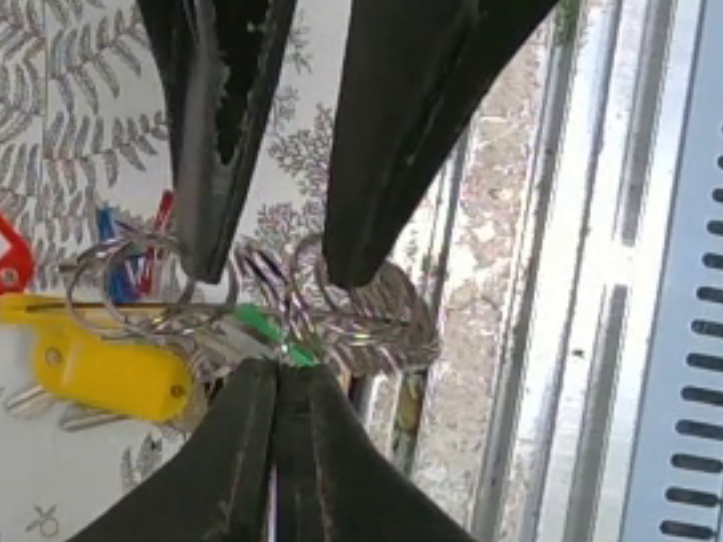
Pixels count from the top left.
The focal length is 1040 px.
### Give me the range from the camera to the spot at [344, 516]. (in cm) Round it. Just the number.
9

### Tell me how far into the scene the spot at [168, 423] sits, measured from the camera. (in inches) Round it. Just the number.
12

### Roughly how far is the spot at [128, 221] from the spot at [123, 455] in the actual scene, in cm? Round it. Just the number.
7

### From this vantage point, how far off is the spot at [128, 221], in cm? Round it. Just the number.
32

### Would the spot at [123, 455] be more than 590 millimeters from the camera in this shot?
No.

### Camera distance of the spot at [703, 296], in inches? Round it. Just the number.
14

